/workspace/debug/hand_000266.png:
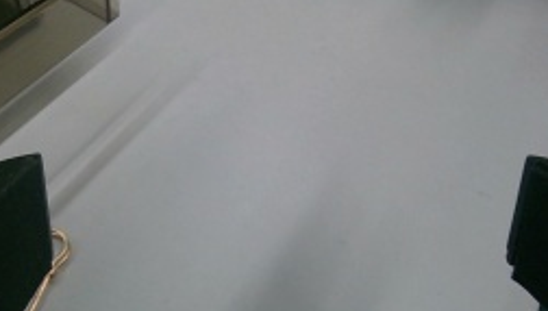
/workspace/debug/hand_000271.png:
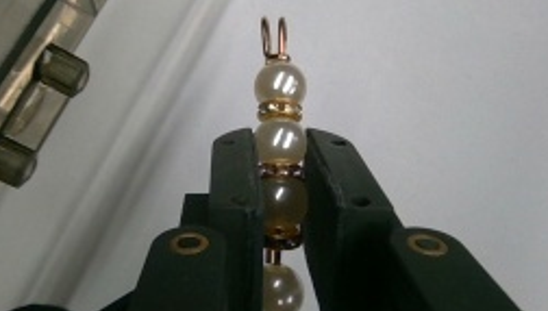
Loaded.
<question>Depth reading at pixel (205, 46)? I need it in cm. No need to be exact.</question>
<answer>18</answer>
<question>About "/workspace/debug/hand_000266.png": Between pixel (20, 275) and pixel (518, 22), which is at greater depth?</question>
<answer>pixel (518, 22)</answer>
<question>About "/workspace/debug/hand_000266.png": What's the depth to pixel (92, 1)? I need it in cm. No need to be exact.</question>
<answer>17</answer>
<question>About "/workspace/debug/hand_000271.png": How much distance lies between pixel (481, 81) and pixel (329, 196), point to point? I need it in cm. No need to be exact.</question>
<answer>14</answer>
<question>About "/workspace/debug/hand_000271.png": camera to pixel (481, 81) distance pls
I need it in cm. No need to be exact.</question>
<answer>20</answer>
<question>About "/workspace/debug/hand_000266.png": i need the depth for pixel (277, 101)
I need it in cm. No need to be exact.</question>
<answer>23</answer>
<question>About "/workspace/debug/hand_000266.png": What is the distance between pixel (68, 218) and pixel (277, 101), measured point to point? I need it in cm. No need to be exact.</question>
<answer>11</answer>
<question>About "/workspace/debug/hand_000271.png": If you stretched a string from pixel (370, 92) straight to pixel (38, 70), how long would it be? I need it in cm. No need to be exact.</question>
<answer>12</answer>
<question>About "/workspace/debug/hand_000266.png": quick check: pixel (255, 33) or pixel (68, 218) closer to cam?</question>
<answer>pixel (68, 218)</answer>
